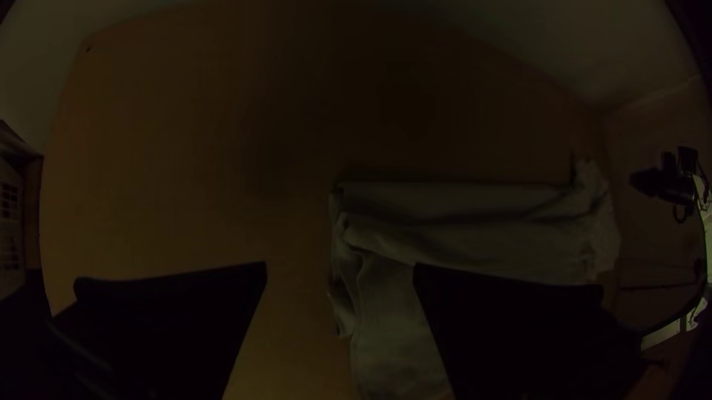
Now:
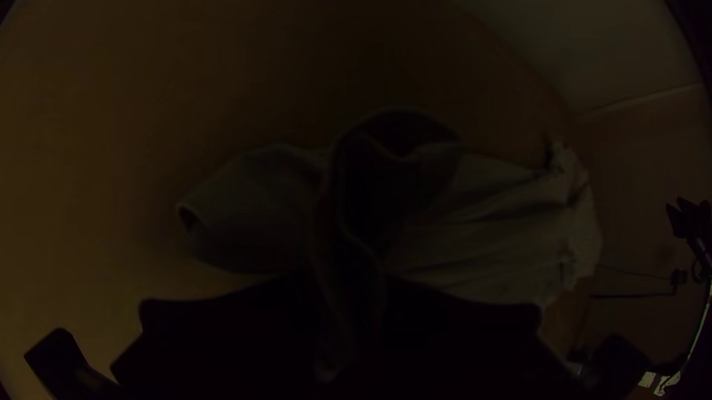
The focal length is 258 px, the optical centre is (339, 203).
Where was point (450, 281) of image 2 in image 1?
[505, 275]
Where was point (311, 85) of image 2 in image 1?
[424, 159]
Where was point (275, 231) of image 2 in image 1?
[424, 255]
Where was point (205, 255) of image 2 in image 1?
[388, 273]
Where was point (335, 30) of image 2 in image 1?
[429, 110]
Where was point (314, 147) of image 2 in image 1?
[432, 202]
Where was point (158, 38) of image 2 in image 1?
[313, 121]
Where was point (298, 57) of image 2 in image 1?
[413, 138]
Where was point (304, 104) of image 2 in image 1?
[423, 174]
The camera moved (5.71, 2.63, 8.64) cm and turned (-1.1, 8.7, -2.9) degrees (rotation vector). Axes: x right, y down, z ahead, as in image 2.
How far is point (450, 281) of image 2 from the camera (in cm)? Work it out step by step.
Match in image 1: (505, 275)
Lens distortion: too large to triangulate
Depth ≈ 14.3 cm
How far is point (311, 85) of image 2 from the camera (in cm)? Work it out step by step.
Match in image 1: (424, 159)
Lens distortion: too large to triangulate
Depth ≈ 13.0 cm
